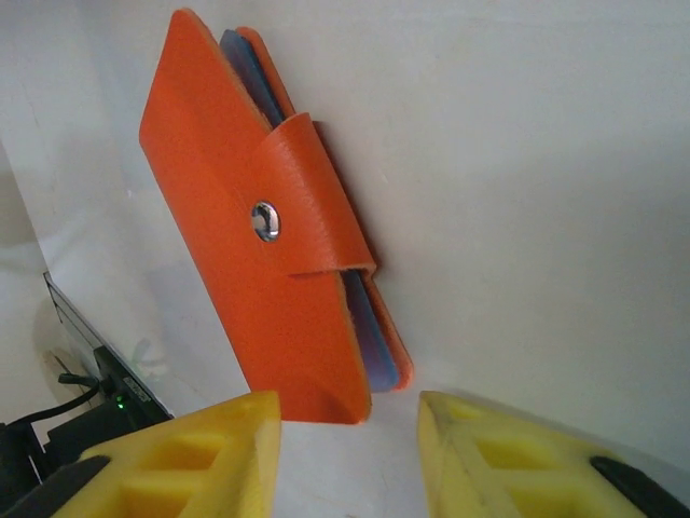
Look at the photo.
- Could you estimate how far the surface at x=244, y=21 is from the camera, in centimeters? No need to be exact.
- 11 cm
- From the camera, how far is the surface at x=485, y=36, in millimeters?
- 67 mm
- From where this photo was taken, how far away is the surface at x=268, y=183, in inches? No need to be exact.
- 4 in
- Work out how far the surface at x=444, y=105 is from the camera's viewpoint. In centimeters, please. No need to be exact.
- 8 cm
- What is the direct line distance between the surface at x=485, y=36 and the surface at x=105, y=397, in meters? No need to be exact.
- 0.45 m
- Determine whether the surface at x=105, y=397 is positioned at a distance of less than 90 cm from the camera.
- yep
